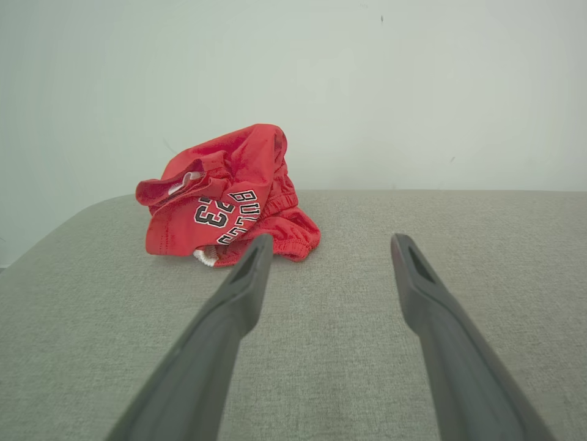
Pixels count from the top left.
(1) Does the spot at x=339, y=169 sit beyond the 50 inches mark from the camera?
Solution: No.
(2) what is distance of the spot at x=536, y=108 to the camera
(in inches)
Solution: 20.4
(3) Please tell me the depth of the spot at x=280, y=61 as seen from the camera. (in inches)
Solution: 20.0
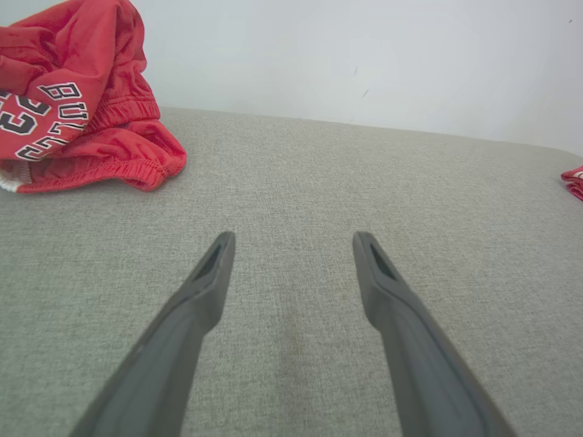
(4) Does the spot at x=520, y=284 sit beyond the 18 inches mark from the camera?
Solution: No.
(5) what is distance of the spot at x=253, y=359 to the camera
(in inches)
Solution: 5.4
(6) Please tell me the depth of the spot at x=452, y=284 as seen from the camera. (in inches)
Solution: 7.5
